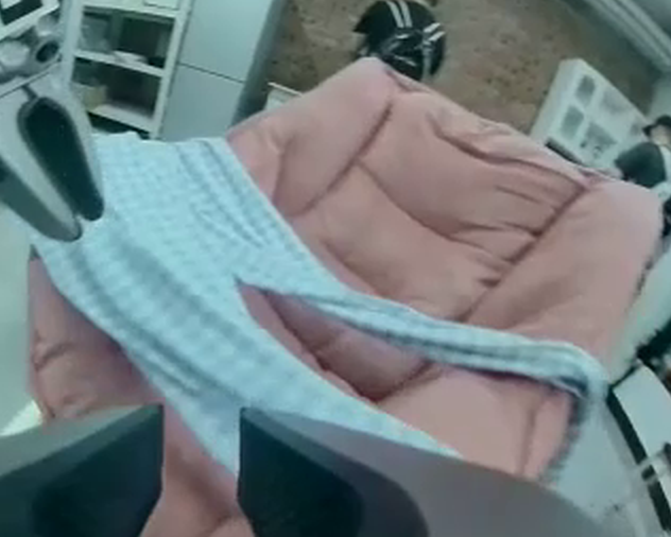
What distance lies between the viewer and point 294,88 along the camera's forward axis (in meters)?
2.51

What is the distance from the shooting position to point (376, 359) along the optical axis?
1.588 feet

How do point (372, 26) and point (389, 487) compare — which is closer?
point (389, 487)

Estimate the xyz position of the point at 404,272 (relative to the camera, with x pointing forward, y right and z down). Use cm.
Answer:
(55.8, 11.4, 0.7)

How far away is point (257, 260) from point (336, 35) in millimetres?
2665

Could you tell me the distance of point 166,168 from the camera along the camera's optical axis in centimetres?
39.3

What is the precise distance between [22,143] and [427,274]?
0.54m

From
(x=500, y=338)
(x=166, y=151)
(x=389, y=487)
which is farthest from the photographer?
(x=166, y=151)

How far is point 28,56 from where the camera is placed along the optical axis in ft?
0.34

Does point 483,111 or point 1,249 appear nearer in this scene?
point 1,249

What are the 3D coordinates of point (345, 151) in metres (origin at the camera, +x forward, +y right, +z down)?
(0.616, 0.026, -0.223)

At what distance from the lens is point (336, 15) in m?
2.24

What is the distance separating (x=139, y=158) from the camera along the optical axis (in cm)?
35.7

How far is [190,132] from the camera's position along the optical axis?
206.3 centimetres

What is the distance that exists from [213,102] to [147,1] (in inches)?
36.01

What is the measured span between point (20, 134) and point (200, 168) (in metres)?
0.34

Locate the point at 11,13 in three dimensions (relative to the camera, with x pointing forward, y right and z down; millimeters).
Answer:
(75, -147, -133)

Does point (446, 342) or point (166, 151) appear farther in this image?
point (166, 151)

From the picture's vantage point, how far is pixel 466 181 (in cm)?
55.2

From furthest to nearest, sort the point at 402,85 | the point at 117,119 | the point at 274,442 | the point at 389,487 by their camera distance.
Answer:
the point at 117,119 → the point at 402,85 → the point at 274,442 → the point at 389,487

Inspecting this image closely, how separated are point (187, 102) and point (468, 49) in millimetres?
2263

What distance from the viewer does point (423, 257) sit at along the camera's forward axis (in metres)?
0.56

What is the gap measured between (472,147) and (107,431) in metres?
0.62
